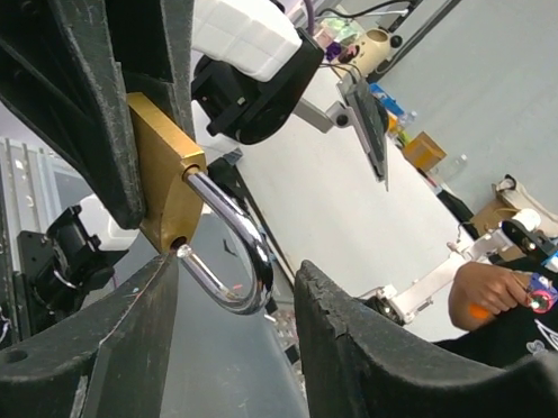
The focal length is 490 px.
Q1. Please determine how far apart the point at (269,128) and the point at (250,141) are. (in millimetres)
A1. roughly 23 millimetres

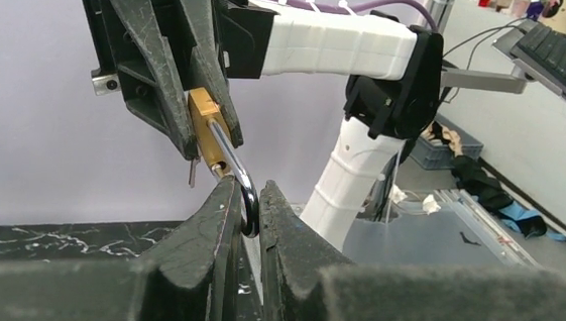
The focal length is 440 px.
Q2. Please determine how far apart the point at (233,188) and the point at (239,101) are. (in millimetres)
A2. roughly 652 millimetres

